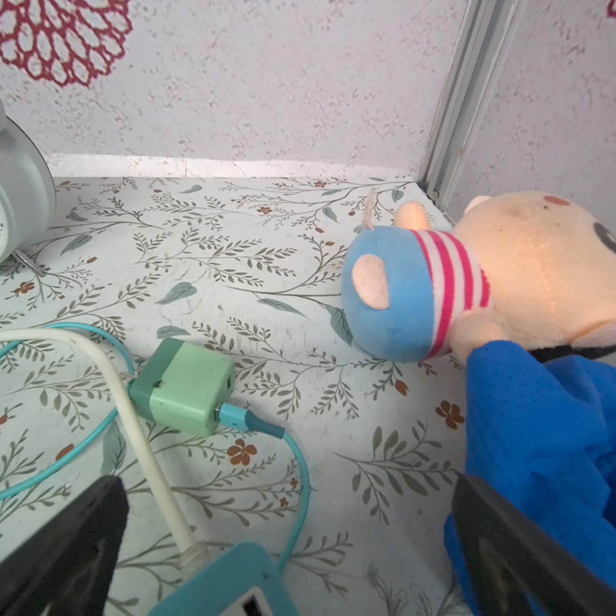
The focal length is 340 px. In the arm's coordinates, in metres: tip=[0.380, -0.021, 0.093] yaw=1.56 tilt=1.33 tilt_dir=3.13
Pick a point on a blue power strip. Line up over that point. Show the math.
Blue power strip: at (238, 586)
Spot straight below the gripper: (286, 583)
Error right in the image ≈ -0.018 m
Error up in the image ≈ -0.007 m
Image right, in the arm's axes = (cos(yaw), sin(yaw)) = (cos(1.56), sin(1.56)) = (0.011, 1.000)
Image up, in the arm's axes = (-sin(yaw), cos(yaw)) = (-1.000, 0.011)
Move = error right × image right + error up × image up = -0.018 × (0.011, 1.000) + (-0.007) × (-1.000, 0.011) = (0.007, -0.018) m
New position = tip + move = (0.380, -0.021) + (0.007, -0.018) = (0.387, -0.039) m
Distance to move = √(0.007² + (-0.018)²) = 0.019 m
Lined up before moving (within 0.02 m)? 0.019 < 0.02, so yes
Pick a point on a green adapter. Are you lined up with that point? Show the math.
Green adapter: at (184, 383)
Spot straight below the gripper: (286, 583)
Error right in the image ≈ -0.058 m
Error up in the image ≈ 0.075 m
Image right, in the arm's axes = (cos(yaw), sin(yaw)) = (cos(1.56), sin(1.56)) = (0.011, 1.000)
Image up, in the arm's axes = (-sin(yaw), cos(yaw)) = (-1.000, 0.011)
Move = error right × image right + error up × image up = -0.058 × (0.011, 1.000) + 0.075 × (-1.000, 0.011) = (-0.076, -0.057) m
New position = tip + move = (0.380, -0.021) + (-0.076, -0.057) = (0.304, -0.078) m
Distance to move = √((-0.076)² + (-0.057)²) = 0.095 m
Lined up (within 0.02 m)? 0.095 ≥ 0.02, so no
